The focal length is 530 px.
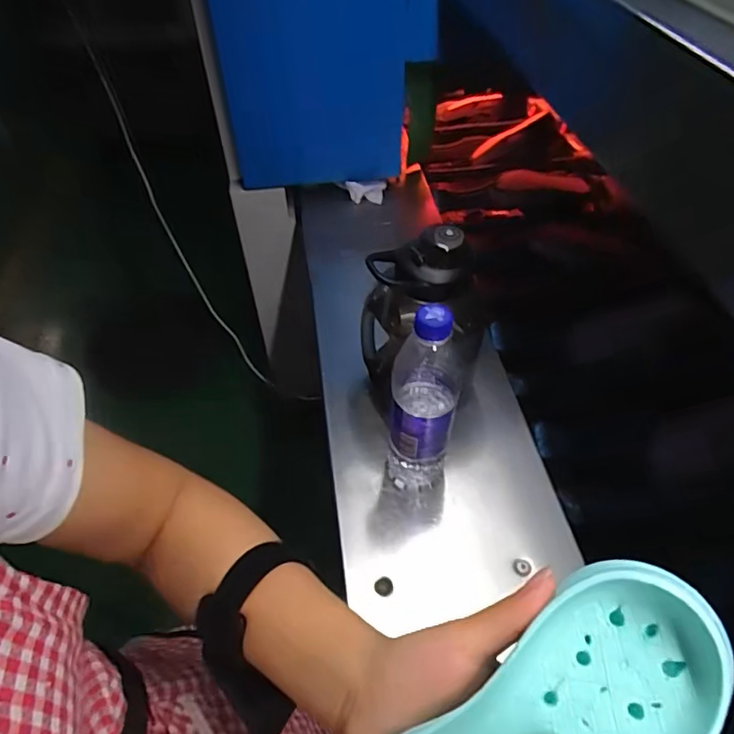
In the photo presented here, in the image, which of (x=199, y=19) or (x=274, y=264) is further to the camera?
(x=274, y=264)

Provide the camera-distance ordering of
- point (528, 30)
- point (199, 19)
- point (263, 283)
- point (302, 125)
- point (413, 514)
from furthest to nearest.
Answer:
point (263, 283), point (302, 125), point (199, 19), point (528, 30), point (413, 514)

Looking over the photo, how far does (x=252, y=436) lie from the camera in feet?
3.69

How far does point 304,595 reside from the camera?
28.9cm

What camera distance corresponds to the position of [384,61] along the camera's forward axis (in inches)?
34.54

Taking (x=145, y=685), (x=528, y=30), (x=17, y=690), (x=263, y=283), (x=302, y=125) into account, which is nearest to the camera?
(x=17, y=690)

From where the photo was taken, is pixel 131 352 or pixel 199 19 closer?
pixel 199 19

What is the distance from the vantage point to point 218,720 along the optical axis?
37.3 centimetres

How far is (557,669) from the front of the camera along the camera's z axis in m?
0.22

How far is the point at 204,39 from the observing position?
3.161 feet

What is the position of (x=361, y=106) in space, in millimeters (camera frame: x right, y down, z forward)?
(-10, -489, 989)

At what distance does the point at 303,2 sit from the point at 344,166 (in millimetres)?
399

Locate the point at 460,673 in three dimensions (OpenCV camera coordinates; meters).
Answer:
(0.040, 0.131, 0.224)

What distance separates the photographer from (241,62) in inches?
40.08

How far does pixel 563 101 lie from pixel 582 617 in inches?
38.19

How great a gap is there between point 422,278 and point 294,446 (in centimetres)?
69.2

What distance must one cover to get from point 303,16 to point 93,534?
810mm

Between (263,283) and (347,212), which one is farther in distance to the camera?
(263,283)

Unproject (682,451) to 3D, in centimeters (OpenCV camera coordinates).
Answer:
(38.4, 10.3, 64.0)

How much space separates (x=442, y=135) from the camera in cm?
126.5

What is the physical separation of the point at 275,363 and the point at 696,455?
0.99 metres

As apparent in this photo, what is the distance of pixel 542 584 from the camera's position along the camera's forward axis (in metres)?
0.22

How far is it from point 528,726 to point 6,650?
0.671 feet
